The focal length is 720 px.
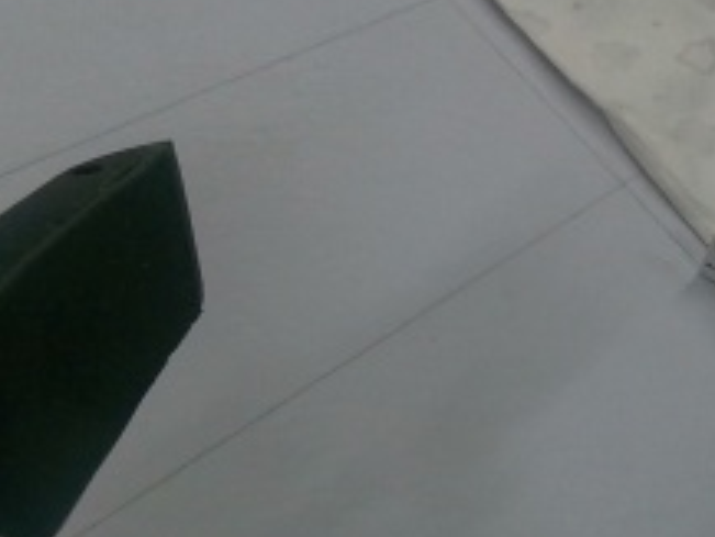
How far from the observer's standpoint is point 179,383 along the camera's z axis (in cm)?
17.7

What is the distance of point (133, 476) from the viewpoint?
0.167m

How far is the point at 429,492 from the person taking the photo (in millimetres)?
165

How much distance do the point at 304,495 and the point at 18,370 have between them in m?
0.107

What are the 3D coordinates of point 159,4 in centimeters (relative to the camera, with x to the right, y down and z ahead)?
(-6.0, -8.3, 23.3)

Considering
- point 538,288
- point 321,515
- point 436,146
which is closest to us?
point 321,515

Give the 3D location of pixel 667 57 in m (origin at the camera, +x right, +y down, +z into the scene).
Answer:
(0.104, -0.071, 0.224)

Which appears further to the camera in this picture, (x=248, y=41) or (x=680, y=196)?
(x=248, y=41)

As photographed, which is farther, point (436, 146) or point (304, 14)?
point (304, 14)

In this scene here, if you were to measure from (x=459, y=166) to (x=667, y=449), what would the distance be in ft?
0.316

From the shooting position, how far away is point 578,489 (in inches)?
6.50

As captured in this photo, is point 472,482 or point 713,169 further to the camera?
point 713,169

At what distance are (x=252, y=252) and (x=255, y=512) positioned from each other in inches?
2.56

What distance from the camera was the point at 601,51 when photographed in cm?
22.5

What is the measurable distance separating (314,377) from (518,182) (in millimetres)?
81

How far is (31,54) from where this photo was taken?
222 millimetres

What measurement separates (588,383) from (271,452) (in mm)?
79

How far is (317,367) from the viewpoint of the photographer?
0.179m

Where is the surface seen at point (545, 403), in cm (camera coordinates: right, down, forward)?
(4.7, 3.4, 17.5)

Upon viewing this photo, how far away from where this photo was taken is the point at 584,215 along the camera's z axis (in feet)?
0.657

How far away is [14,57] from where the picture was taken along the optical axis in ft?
0.726

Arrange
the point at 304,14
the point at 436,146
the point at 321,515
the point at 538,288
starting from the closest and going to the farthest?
the point at 321,515, the point at 538,288, the point at 436,146, the point at 304,14
